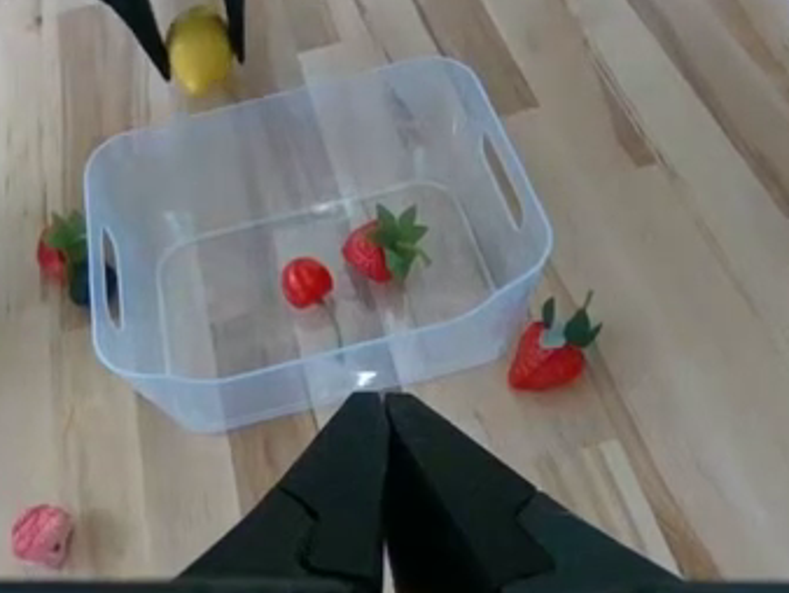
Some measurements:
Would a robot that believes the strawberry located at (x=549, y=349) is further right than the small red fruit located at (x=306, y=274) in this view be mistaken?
no

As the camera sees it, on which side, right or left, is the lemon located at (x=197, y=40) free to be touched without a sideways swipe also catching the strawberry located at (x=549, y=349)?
left

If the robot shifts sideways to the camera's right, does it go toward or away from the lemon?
away from

